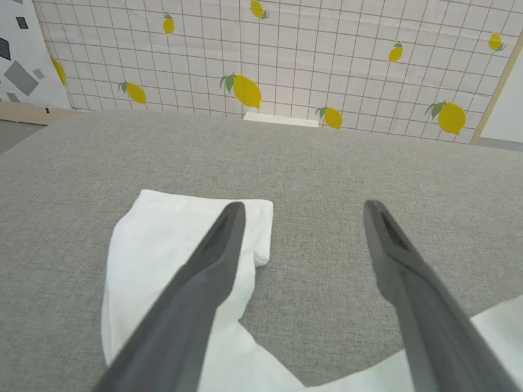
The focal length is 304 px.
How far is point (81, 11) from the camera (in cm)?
76.8
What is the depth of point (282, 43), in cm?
78.1
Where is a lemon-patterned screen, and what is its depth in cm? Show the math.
Position in the image: (281, 46)
Opposite edges: (58, 61), (513, 61)
Span in pixels = 513 - 58 = 455 px
Real span ~ 123.9 cm
Depth = focal length * real span / span in pixels = 304 * 123.9 / 455 = 82.8 cm
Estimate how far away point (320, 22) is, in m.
0.741
